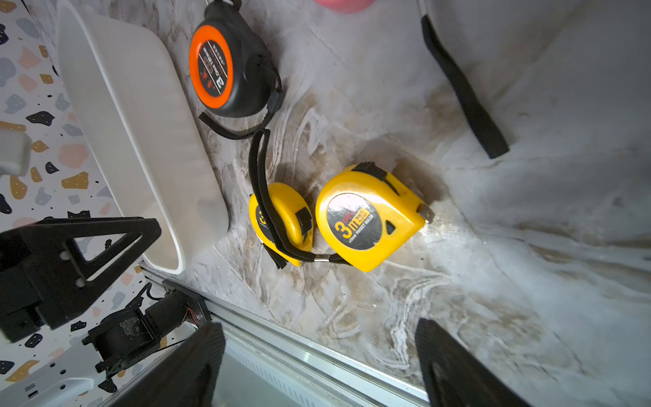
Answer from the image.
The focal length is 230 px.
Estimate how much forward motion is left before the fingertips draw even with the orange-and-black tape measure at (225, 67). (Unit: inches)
3.8 in.

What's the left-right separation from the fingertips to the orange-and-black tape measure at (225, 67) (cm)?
Left by 6.0 cm.

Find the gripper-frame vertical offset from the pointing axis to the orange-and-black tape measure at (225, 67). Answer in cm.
Up by 9.4 cm.

